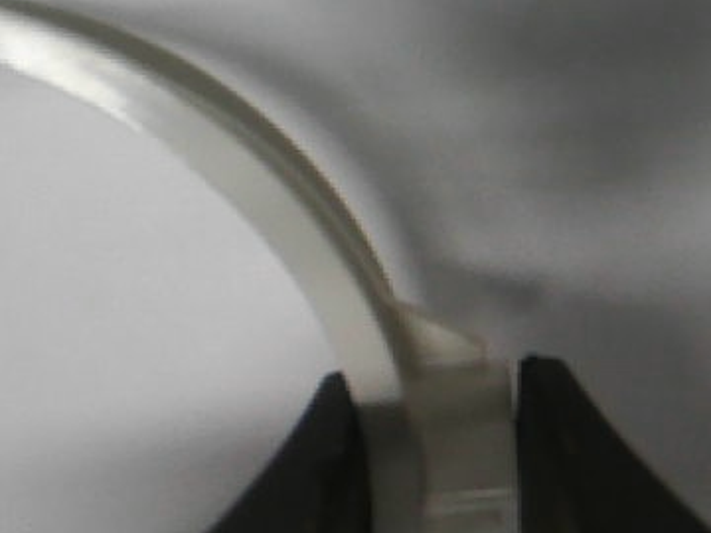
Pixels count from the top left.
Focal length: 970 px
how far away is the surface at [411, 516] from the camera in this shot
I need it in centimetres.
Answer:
11 cm
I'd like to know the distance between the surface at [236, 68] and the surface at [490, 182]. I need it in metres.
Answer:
0.04 m
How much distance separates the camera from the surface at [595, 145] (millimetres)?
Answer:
134 mm
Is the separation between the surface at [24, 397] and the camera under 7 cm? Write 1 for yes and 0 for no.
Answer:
0
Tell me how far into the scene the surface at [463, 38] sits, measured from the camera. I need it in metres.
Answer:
0.13 m
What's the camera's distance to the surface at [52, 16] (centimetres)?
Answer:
10 cm
